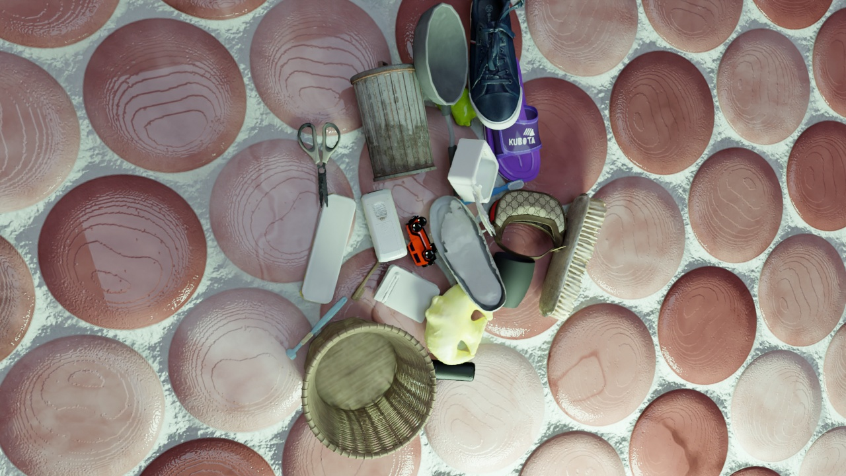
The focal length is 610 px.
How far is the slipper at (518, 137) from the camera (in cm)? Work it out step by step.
Edge pixels: (523, 94), (532, 180)
True size parallel to the image plane ~ 17.3 cm
Apparent size = sqrt((532 - 523)**2 + (180 - 94)**2) = 86 px
Distance from the camera = focal length * true size / apparent size = 610 * 17.3 / 86 = 122.7 cm
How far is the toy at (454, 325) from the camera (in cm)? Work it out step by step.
Edge pixels: (463, 290), (431, 358)
True size parallel to the image plane ~ 14.9 cm
Apparent size = sqrt((463 - 431)**2 + (358 - 290)**2) = 75 px
Distance from the camera = focal length * true size / apparent size = 610 * 14.9 / 75 = 121.2 cm
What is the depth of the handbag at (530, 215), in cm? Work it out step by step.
Edge pixels: (490, 222), (565, 222)
True size parallel to the image plane ~ 15.3 cm
Apparent size = 565 - 490 = 75 px
Distance from the camera = focal length * true size / apparent size = 610 * 15.3 / 75 = 124.4 cm
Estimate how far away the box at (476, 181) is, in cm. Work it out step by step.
Edge pixels: (488, 144), (485, 229)
True size parallel to the image plane ~ 16.3 cm
Apparent size = sqrt((488 - 485)**2 + (229 - 144)**2) = 85 px
Distance from the camera = focal length * true size / apparent size = 610 * 16.3 / 85 = 117.0 cm
